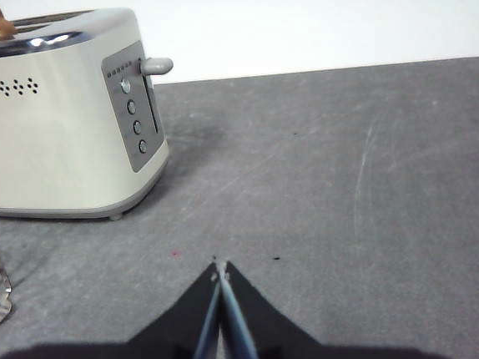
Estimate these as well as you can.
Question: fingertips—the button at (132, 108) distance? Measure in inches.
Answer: 11.2 inches

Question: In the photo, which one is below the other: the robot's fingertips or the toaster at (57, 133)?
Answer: the robot's fingertips

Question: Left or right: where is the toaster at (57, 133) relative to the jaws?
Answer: left

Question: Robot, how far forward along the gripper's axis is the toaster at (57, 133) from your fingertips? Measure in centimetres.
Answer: 22.4 centimetres

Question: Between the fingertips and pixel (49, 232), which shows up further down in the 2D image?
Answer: the fingertips

